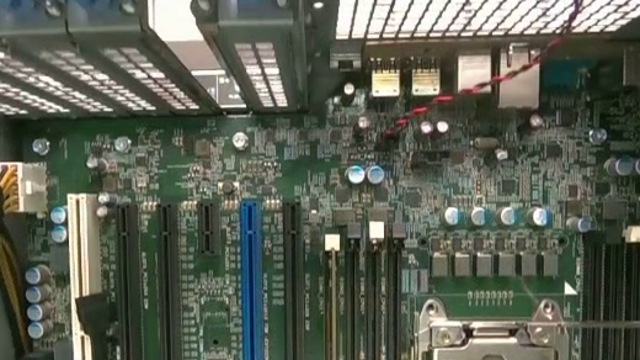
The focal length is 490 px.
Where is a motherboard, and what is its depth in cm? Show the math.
Position in the image: (275, 257)
Opposite edges: (31, 306), (582, 272)
Size in pixels = √((582 − 31)² + (306 − 272)²) = 552 px
Physical size ≈ 27.2 cm
Distance = focal length × physical size / size in pixels = 490 × 27.2 / 552 = 24.1 cm
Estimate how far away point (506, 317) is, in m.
0.237
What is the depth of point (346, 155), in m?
0.237
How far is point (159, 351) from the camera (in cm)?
24.6
